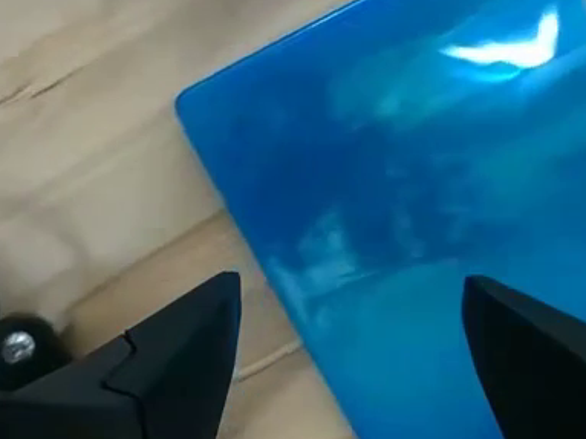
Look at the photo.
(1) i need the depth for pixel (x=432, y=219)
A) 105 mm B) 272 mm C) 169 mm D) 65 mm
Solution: C
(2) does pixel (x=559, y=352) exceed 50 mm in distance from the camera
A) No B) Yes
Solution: B
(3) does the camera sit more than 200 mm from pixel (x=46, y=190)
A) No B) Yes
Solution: A
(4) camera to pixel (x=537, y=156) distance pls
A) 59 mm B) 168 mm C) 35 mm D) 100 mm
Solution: B
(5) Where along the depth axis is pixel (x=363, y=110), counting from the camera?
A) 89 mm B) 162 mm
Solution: B
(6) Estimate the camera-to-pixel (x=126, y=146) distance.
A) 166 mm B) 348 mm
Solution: A
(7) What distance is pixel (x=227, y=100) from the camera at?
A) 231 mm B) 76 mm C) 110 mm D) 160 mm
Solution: D
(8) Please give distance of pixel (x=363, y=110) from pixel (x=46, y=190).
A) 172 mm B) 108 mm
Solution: B
